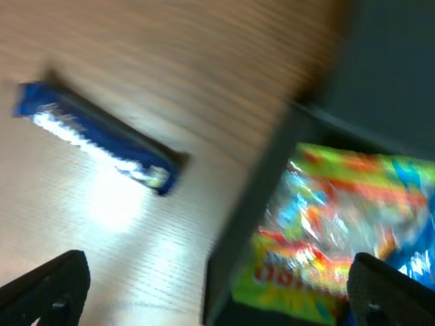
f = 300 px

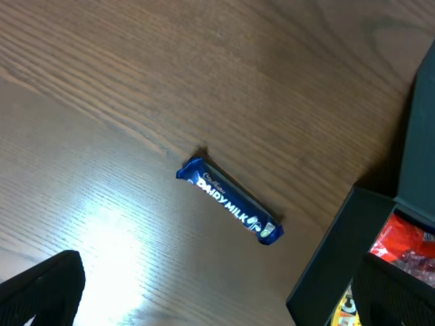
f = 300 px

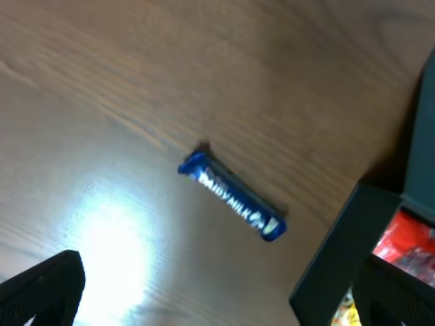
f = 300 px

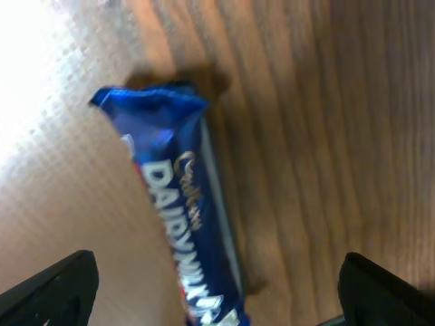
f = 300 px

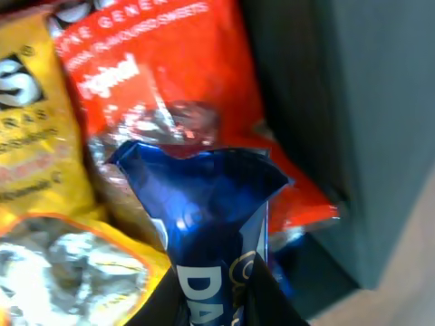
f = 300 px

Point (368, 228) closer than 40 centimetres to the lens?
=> Yes.
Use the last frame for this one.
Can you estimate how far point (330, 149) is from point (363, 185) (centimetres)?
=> 2.6 centimetres.
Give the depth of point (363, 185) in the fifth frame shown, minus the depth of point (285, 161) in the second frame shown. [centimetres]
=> -23.6 centimetres.
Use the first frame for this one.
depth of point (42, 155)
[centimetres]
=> 27.0 centimetres.
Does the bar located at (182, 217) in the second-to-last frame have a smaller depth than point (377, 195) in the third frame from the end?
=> Yes.
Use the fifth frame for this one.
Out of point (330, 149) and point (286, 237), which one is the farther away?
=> Point (286, 237).
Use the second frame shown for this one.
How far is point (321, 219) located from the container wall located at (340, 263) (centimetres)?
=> 6.5 centimetres.
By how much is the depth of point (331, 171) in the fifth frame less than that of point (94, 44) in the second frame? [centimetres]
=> 20.7 centimetres.
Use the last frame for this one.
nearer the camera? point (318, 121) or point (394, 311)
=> Point (318, 121).
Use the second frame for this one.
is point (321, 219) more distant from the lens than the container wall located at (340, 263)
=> Yes.
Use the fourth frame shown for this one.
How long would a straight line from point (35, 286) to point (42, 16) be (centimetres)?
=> 8.2 centimetres.
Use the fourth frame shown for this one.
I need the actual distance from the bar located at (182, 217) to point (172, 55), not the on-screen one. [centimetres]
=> 5.9 centimetres.
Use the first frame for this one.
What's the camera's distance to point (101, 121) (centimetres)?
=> 24.6 centimetres.
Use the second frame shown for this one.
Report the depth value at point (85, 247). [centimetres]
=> 36.2 centimetres.
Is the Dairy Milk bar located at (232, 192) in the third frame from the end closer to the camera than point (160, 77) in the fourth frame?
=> No.
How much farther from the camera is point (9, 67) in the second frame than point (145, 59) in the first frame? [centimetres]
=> 9.3 centimetres.
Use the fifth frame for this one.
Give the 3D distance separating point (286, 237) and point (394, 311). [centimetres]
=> 33.2 centimetres.
